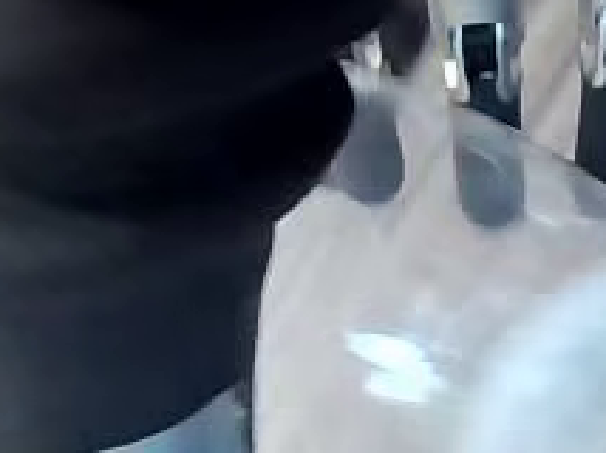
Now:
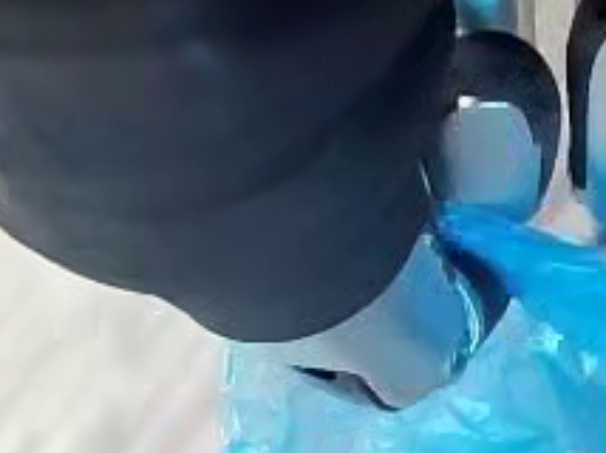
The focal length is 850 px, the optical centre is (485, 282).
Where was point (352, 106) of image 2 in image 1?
on the gripper
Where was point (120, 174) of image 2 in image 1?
on the gripper
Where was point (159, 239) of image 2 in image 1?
on the gripper
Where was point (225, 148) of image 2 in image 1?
on the gripper
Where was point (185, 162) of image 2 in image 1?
on the gripper
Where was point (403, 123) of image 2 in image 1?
on the gripper
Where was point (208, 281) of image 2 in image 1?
on the gripper
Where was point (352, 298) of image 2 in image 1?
on the gripper
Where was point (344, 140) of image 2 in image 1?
on the gripper
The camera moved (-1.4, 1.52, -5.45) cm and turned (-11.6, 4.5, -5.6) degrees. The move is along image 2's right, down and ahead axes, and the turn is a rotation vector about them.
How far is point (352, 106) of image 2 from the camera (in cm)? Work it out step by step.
Match in image 1: it moves with the camera, so can't triangulate
Depth ≈ 6.4 cm
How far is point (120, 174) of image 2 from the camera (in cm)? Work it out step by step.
Match in image 1: it moves with the camera, so can't triangulate
Depth ≈ 6.0 cm
